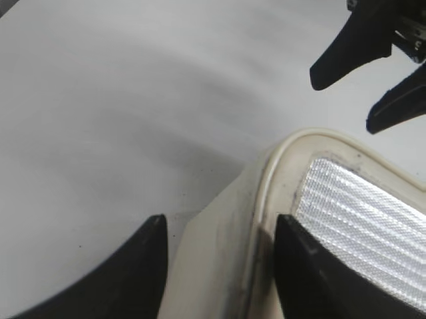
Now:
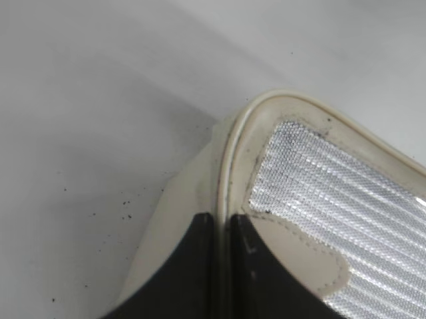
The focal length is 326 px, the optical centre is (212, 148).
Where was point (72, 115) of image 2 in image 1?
[76, 174]
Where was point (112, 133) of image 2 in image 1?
[114, 188]
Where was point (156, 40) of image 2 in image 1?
[148, 97]
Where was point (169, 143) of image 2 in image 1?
[169, 190]
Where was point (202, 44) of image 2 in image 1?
[191, 95]
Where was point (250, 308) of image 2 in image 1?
on the gripper
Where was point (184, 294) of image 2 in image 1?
on the gripper
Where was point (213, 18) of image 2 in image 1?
[199, 71]
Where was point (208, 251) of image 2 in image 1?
on the gripper
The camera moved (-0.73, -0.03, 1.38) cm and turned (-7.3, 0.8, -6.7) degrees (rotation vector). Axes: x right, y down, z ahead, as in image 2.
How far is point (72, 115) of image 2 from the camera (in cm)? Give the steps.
Match in image 1: (76, 174)
Lens distortion: small
Corrected for the turn = (76, 174) rotated by (7.3, -0.8, 6.7) degrees = (71, 116)
Disparity in x = 71 - 72 = -1 px, too small to triangulate
Depth: about 25.3 cm
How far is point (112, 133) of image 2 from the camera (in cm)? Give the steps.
Match in image 1: (114, 188)
Lens distortion: small
Corrected for the turn = (114, 188) rotated by (7.3, -0.8, 6.7) degrees = (108, 135)
Disparity in x = 108 - 112 = -4 px, too small to triangulate
Depth: about 25.7 cm
